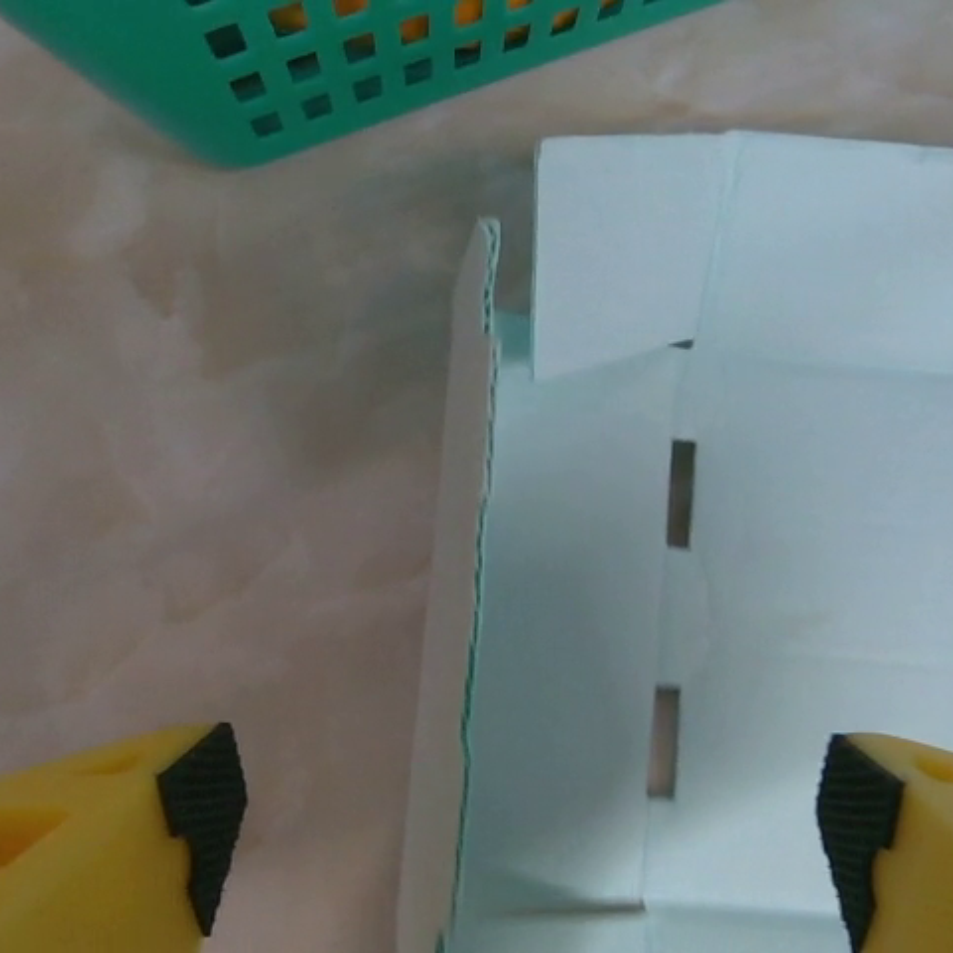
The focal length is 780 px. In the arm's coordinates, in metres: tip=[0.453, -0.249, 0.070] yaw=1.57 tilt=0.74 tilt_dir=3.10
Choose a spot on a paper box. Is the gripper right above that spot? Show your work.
Paper box: at (809, 465)
Where the gripper would land: (521, 747)
Error right in the picture ~ 0.057 m
Error up in the picture ~ 0.053 m
Picture right, in the arm's axes = (cos(yaw), sin(yaw)) = (cos(1.57), sin(1.57)) = (0.001, 1.000)
Picture up, in the arm's axes = (-sin(yaw), cos(yaw)) = (-1.000, 0.001)
Move = error right * picture right + error up * picture up = 0.057 * (0.001, 1.000) + 0.053 * (-1.000, 0.001) = (-0.053, 0.057) m
New position = tip + move = (0.453, -0.249) + (-0.053, 0.057) = (0.400, -0.192) m
Length of the move = sqrt((-0.053)**2 + 0.057**2) = 0.078 m
Lined up (within 0.02 m)? 0.078 >= 0.02, so no
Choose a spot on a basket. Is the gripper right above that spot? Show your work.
Basket: at (253, 80)
Where the gripper would land: (521, 747)
Error right in the picture ~ -0.050 m
Error up in the picture ~ 0.117 m
Picture right, in the arm's axes = (cos(yaw), sin(yaw)) = (cos(1.57), sin(1.57)) = (0.001, 1.000)
Picture up, in the arm's axes = (-sin(yaw), cos(yaw)) = (-1.000, 0.001)
Move = error right * picture right + error up * picture up = -0.050 * (0.001, 1.000) + 0.117 * (-1.000, 0.001) = (-0.117, -0.050) m
New position = tip + move = (0.453, -0.249) + (-0.117, -0.050) = (0.336, -0.299) m
Length of the move = sqrt((-0.117)**2 + (-0.050)**2) = 0.127 m
Lined up (within 0.02 m)? 0.127 >= 0.02, so no
